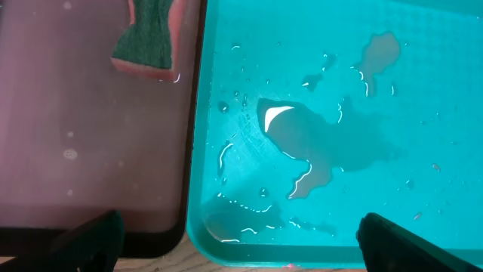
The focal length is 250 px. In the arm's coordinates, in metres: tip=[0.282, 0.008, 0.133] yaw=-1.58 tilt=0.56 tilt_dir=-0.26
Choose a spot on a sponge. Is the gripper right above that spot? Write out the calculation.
Sponge: pixel (146, 50)
Going straight down, the gripper lands at: (218, 185)
Offset right in the image ~ -0.064 m
Offset up in the image ~ 0.114 m
Image right, in the arm's axes = (cos(yaw), sin(yaw)) = (cos(-1.58), sin(-1.58)) = (-0.009, -1.000)
Image up, in the arm's axes = (-sin(yaw), cos(yaw)) = (1.000, -0.009)
Move = offset right * image right + offset up * image up = -0.064 * (-0.009, -1.000) + 0.114 * (1.000, -0.009) = (0.115, 0.063) m
Goal = tip + move = (0.282, 0.008) + (0.115, 0.063) = (0.397, 0.071) m
Length of the move = sqrt(0.115**2 + 0.063**2) = 0.131 m
Lined up (within 0.02 m)? 0.131 >= 0.02, so no
